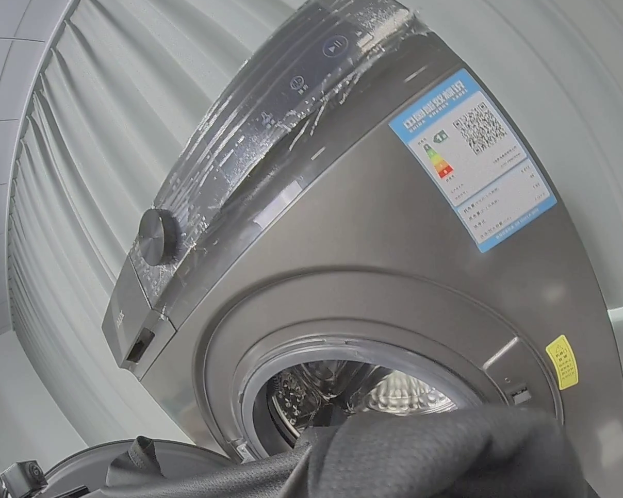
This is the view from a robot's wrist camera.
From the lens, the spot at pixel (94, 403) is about 170.9 centimeters away.
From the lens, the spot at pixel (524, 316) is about 16.2 centimeters away.
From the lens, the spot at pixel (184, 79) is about 86.4 centimeters away.
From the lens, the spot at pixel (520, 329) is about 16.6 centimeters away.
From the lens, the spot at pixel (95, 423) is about 185.9 centimeters away.
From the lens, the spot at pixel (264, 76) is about 20.2 centimeters away.
